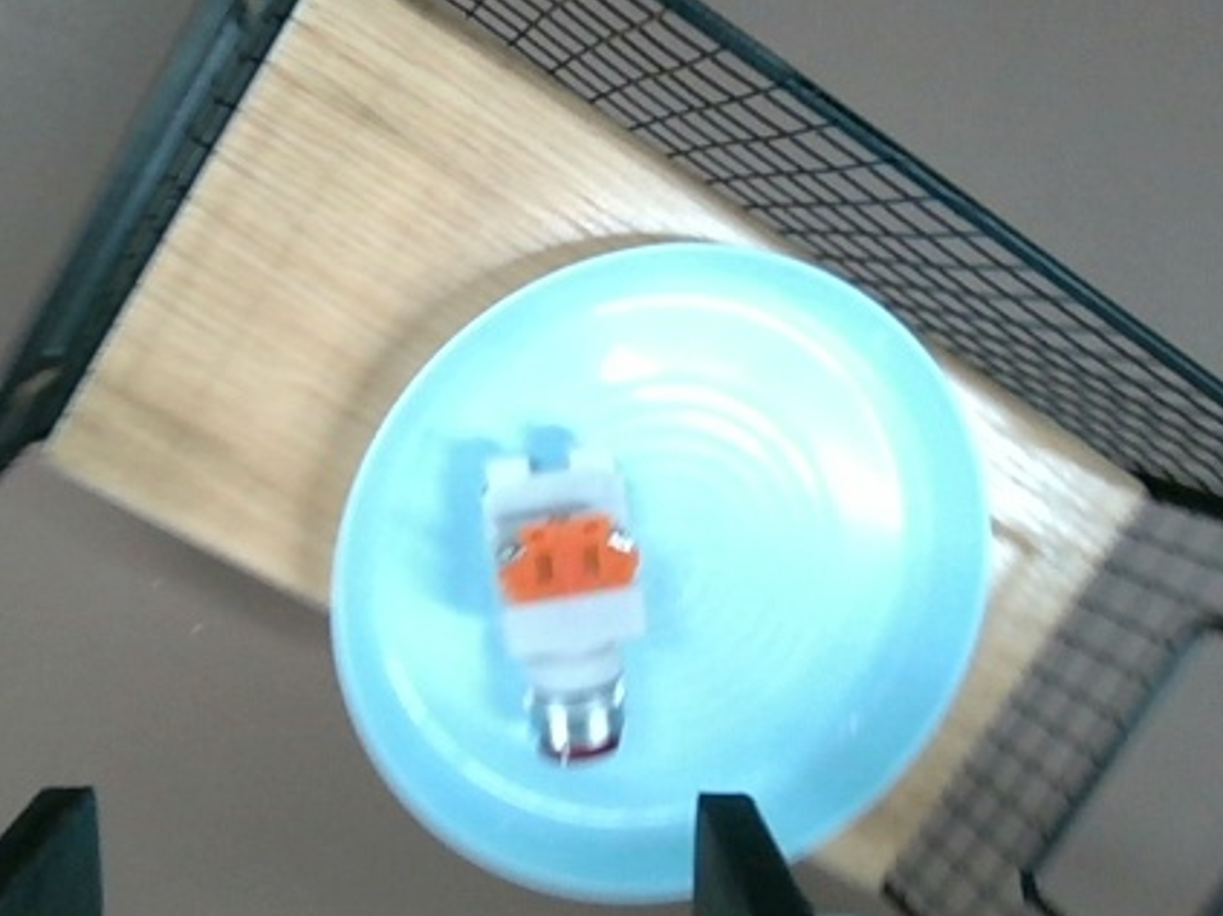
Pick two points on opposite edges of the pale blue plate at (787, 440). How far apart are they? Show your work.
Real size ~ 18.3 cm
Edge pixels: (343, 686), (976, 454)
Size in the image = sqrt((976 - 343)**2 + (686 - 454)**2) = 674 px
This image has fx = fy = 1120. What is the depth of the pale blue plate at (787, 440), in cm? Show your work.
Distance from the camera = focal length * real size / size in the image = 1120 * 18.3 / 674 = 30.4 cm
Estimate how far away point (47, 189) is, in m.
0.424
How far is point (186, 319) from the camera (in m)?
0.287
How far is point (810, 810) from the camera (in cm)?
32.6
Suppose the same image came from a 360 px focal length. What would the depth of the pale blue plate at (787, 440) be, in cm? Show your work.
Distance from the camera = focal length * real size / size in the image = 360 * 18.3 / 674 = 9.8 cm
